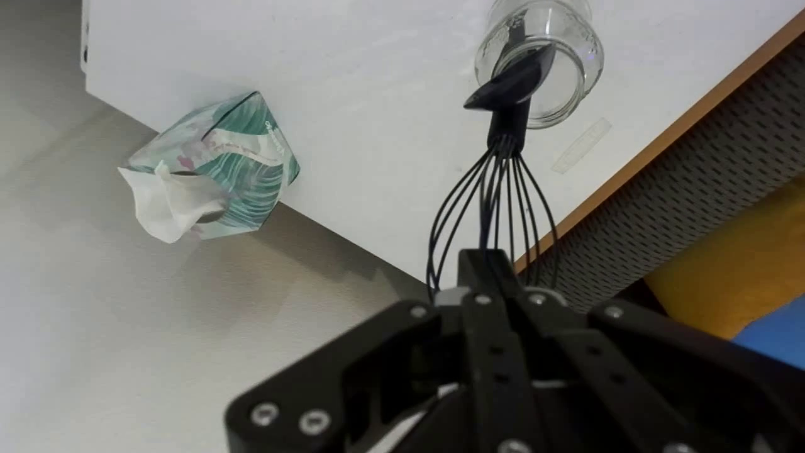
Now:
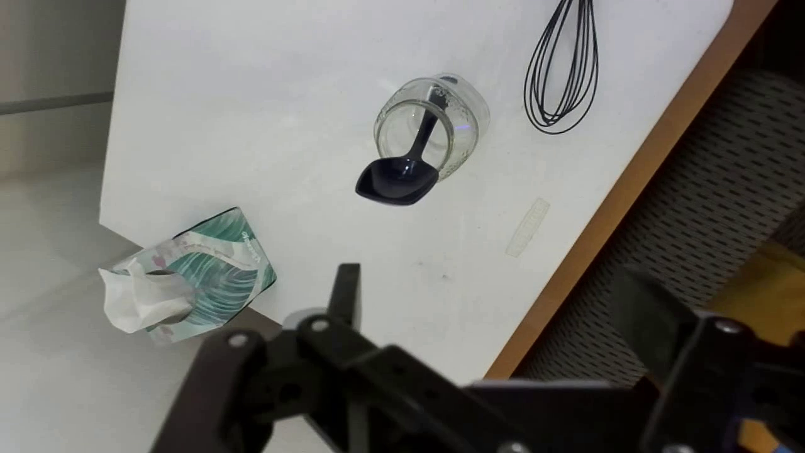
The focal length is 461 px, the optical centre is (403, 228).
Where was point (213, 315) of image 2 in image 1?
[247, 219]
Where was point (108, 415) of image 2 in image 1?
[128, 291]
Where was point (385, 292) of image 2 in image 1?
[417, 194]
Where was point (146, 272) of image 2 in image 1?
[170, 171]
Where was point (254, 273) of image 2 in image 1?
[280, 168]
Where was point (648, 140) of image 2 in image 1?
[736, 67]
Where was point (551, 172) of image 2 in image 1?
[621, 91]
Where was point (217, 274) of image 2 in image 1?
[248, 174]
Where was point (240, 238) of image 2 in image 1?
[264, 129]
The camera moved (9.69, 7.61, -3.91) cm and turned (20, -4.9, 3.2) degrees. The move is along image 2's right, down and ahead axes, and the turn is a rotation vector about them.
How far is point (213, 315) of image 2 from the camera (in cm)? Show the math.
In image 1: (247, 219)
Lens distortion: small
Corrected for the turn = (247, 219) rotated by (-20, 4.9, -3.2) degrees = (287, 392)
Parallax in y = 392 - 315 = 77 px
Pixels from centre = 392 - 228 = 164 px
Depth = (focal length * move down - pixels from centre * move ahead) / parallax = (461 * 7.61 - 164 * (-3.91)) / 77 = (3508.21 - (-641.24)) / 77 = 4149.45 / 77 = 53.9 cm
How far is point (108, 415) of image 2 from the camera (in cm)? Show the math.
In image 1: (128, 291)
Lens distortion: small
Corrected for the turn = (128, 291) rotated by (-20, 4.9, -3.2) degrees = (159, 479)
Parallax in y = 479 - 415 = 64 px
Pixels from centre = 479 - 228 = 251 px
Depth = (focal length * move down - pixels from centre * move ahead) / parallax = (461 * 7.61 - 251 * (-3.91)) / 64 = (3508.21 - (-981.41)) / 64 = 4489.62 / 64 = 70.2 cm
